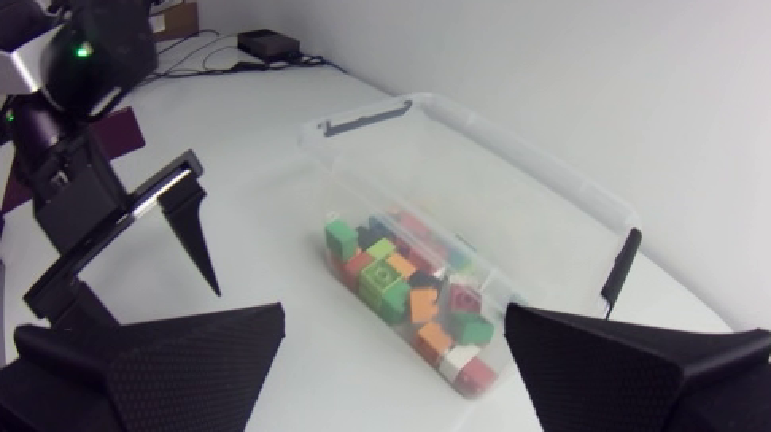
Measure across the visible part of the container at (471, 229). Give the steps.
True size ~ 23.2 cm
Edges: (373, 311), (525, 142)
Apparent size = sqrt((525 - 373)**2 + (311 - 142)**2) = 227 px
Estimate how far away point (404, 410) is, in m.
0.30
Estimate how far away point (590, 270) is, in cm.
32.2
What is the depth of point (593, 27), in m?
0.46
